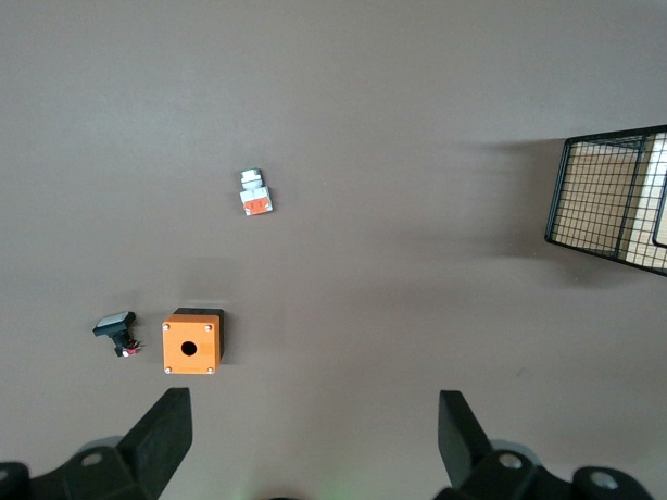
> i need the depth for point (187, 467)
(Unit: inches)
27.3 inches or so.
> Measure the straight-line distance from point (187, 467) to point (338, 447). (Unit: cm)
roughly 25.2 centimeters
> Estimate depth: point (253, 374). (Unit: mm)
That's 667 millimeters.
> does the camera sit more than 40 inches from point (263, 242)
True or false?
false
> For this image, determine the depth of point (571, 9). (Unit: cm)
58.9 centimeters or so.
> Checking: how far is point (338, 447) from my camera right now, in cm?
It's roughly 69.7 centimeters from the lens.
